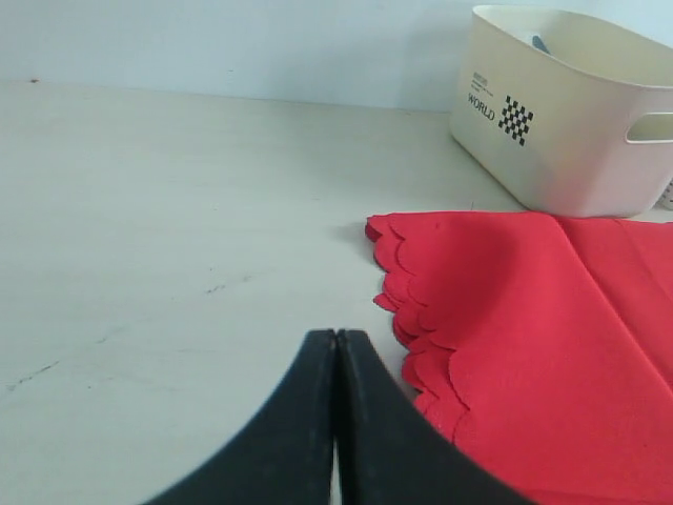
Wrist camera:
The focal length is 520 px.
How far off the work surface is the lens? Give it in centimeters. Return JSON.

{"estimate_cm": 26.6}

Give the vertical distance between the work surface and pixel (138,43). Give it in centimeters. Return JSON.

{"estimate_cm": 5.6}

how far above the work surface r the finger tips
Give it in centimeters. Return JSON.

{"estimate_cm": 17.0}

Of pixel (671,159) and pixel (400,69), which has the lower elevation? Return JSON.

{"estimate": "pixel (400,69)"}

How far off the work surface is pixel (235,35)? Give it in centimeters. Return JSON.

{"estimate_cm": 7.5}

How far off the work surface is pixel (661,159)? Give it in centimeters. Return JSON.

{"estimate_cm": 7.3}

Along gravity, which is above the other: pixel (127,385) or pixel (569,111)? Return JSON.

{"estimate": "pixel (569,111)"}

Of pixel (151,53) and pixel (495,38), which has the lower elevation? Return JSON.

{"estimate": "pixel (151,53)"}

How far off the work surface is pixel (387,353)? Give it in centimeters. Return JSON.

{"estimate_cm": 0.0}

